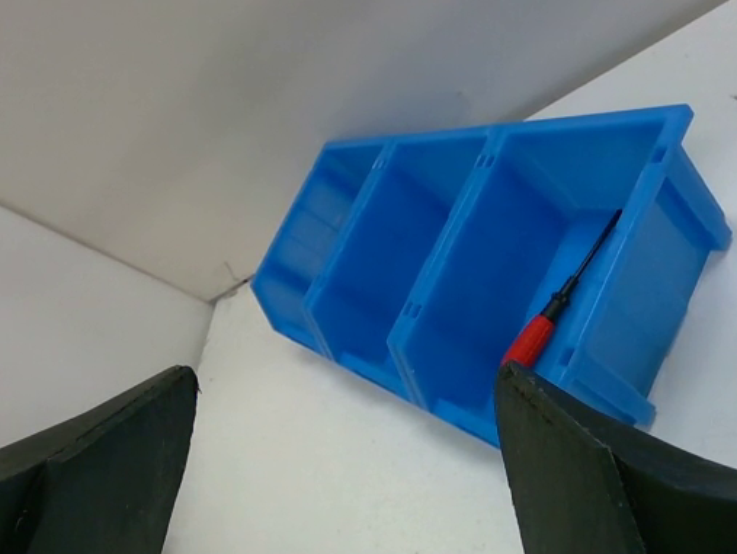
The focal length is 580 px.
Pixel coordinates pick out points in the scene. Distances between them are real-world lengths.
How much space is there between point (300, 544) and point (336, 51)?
1.678ft

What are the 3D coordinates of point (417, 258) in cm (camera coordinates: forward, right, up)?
(61.1, 5.2, 2.0)

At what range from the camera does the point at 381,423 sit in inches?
22.69

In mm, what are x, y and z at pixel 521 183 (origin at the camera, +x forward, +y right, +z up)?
(469, 123, 75)

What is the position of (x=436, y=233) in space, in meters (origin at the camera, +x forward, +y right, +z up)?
(0.620, 0.073, 0.046)

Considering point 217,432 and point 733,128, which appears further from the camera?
point 217,432

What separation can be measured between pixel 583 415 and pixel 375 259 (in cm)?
48.4

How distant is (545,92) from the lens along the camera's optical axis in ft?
2.00

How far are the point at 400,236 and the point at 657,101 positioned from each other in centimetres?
26.2

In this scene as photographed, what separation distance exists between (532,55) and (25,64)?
0.57 metres

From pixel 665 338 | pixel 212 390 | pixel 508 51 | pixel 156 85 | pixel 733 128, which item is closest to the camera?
pixel 665 338

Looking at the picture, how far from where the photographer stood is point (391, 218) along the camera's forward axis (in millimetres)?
588

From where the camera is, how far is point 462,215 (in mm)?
449

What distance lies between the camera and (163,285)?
1003mm

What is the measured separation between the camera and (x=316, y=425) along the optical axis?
2.143ft

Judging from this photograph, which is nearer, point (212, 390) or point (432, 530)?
point (432, 530)

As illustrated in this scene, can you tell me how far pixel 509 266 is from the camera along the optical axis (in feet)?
1.56

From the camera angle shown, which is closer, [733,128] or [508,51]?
[733,128]

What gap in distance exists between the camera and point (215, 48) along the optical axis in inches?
24.41

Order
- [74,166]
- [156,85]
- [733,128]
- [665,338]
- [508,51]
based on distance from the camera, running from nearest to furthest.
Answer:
[665,338] → [733,128] → [508,51] → [156,85] → [74,166]

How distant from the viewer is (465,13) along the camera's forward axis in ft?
1.82

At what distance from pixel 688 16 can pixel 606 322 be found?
0.36m

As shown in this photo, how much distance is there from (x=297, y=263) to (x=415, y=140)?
9.05 inches
